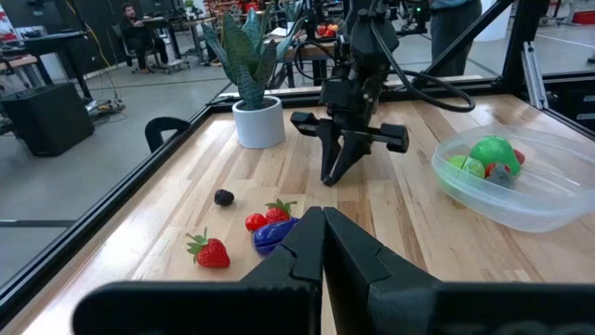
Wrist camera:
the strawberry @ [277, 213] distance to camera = 36.7 cm.
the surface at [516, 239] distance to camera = 31.0 cm.
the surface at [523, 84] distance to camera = 66.8 cm.
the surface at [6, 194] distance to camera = 238.2 cm.
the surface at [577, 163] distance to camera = 41.2 cm.
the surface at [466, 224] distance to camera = 33.4 cm.
